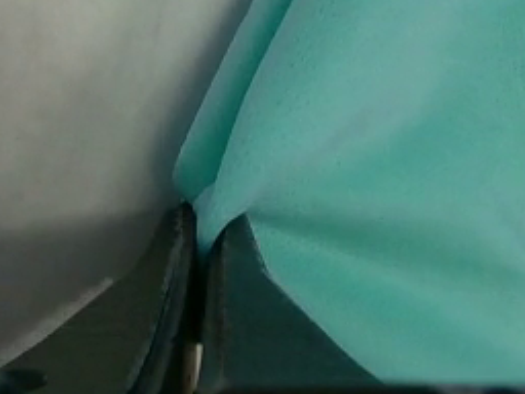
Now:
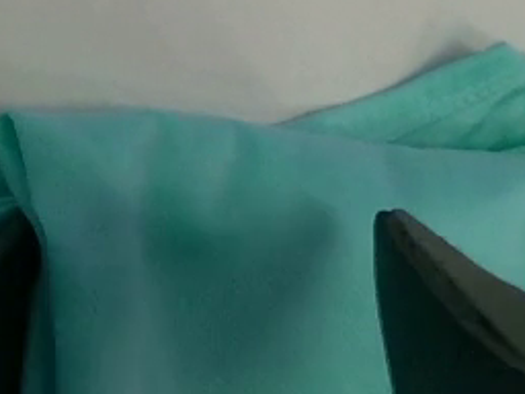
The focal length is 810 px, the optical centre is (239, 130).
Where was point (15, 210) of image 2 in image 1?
moved
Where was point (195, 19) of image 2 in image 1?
out of view
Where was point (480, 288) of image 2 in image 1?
on the gripper
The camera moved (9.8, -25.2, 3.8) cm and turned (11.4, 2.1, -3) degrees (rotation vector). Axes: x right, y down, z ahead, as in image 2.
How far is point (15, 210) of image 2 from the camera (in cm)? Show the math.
Same point in image 1: it moved, so can't triangulate
Depth by eye ~ 13.4 cm
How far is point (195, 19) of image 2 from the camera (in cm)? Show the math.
Same point in image 1: out of view, so can't triangulate
Depth by eye ~ 17.2 cm
